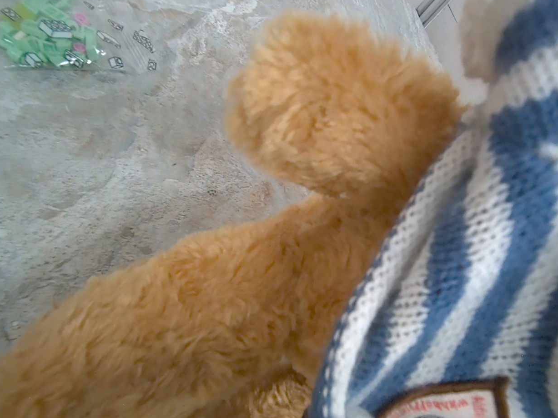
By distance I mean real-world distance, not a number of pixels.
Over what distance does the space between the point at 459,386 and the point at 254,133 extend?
7.7 centimetres

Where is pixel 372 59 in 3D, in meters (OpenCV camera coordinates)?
(0.022, -0.032, 0.072)

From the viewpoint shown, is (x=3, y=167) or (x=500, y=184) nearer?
(x=500, y=184)

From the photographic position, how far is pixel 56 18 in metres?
0.22

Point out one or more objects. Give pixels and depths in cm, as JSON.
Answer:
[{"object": "striped sweater", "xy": [515, 240], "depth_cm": 5.3}]

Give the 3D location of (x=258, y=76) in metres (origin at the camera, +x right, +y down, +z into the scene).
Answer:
(-0.004, -0.027, 0.072)

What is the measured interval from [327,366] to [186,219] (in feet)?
0.52

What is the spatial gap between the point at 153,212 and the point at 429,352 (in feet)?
0.57

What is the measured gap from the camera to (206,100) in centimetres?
25.8

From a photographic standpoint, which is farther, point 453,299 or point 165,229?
point 165,229

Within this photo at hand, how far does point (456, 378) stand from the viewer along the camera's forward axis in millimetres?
68

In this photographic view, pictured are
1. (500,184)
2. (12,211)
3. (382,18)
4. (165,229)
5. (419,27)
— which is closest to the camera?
(500,184)

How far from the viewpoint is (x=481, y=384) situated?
6.6 cm

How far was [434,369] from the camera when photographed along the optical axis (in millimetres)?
67

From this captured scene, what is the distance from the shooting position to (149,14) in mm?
265

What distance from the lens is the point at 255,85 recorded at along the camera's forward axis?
72 millimetres

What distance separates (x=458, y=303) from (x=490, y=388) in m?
0.03

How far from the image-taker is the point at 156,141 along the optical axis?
0.723ft
